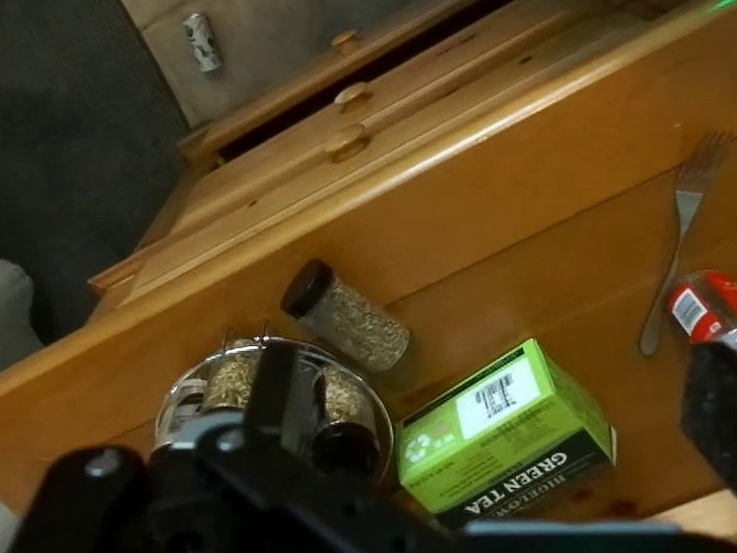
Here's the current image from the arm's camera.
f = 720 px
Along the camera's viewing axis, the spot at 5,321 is one hundred forty-five centimetres out.
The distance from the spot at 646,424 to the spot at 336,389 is twenty-seven centimetres.
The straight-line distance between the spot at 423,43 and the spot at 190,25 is fifty-four centimetres.
